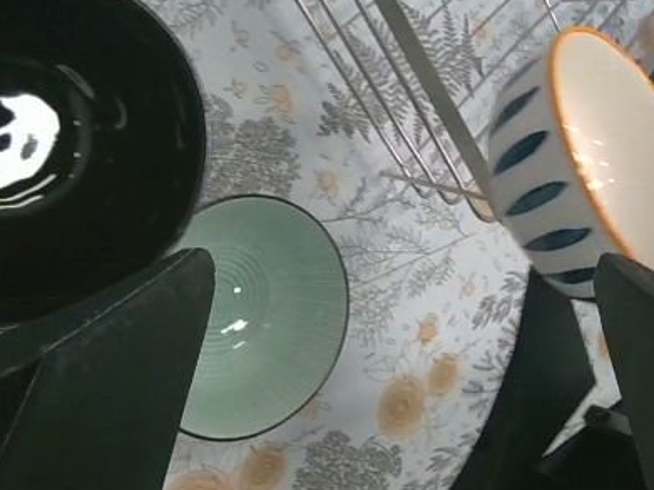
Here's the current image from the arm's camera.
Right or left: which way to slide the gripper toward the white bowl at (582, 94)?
right
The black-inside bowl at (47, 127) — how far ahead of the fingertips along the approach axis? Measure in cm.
~9 centimeters
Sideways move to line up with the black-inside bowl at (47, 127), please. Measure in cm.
left 13 centimeters
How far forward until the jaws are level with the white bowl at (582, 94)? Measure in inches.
~4 inches
